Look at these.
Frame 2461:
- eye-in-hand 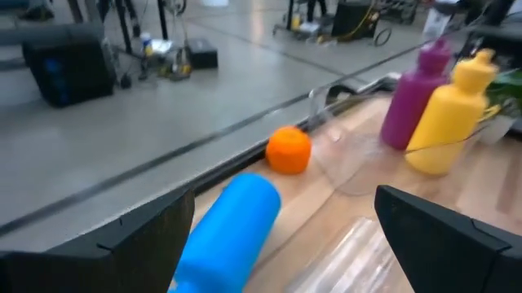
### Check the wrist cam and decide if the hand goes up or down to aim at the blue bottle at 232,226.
down

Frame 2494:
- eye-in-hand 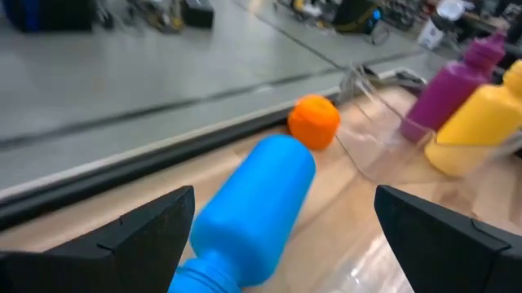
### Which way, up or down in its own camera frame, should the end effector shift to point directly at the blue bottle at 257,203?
down

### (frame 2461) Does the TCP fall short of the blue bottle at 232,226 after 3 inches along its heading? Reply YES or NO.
YES

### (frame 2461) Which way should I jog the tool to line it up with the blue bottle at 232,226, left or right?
left

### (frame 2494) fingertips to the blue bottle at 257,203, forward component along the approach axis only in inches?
3.1 inches

